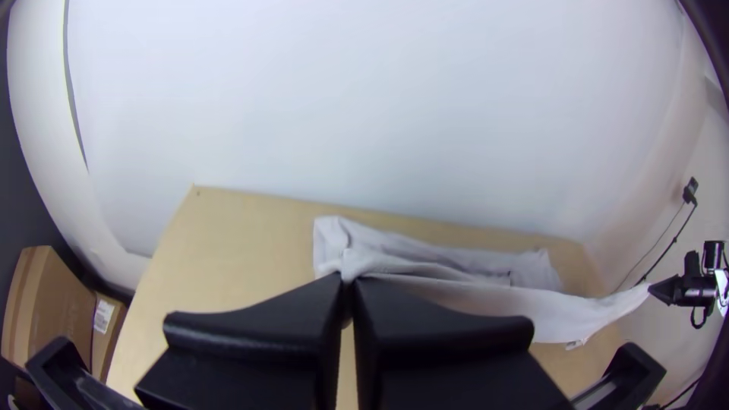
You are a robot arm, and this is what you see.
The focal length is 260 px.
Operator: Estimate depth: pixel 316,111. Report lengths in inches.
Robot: 17.1 in
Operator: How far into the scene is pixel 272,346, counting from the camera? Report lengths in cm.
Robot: 3.7 cm
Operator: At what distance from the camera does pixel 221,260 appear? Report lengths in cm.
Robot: 39.6 cm
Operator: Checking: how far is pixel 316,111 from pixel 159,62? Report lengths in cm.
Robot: 32.3 cm
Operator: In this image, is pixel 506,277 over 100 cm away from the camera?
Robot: no
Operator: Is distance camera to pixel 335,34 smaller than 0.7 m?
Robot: yes
